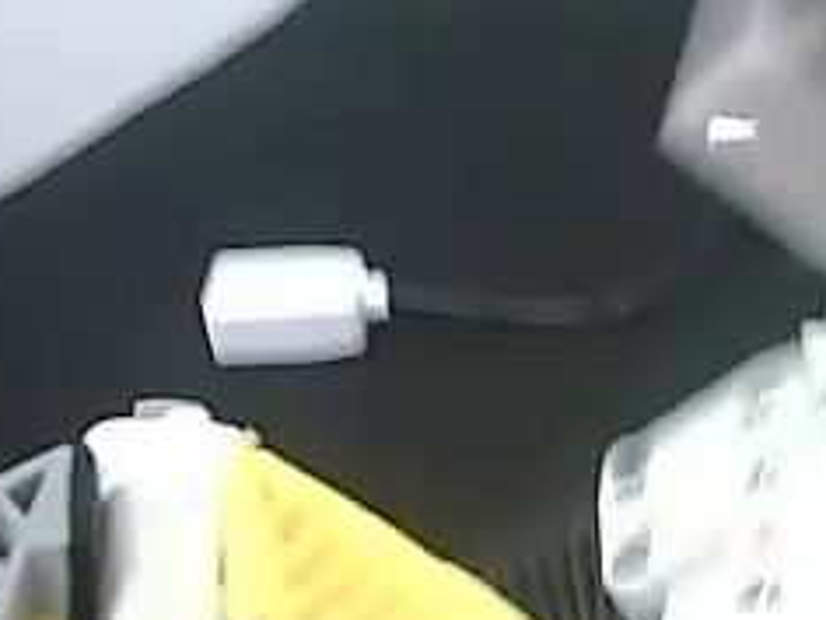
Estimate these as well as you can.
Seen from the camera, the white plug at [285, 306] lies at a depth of 48.0 cm.
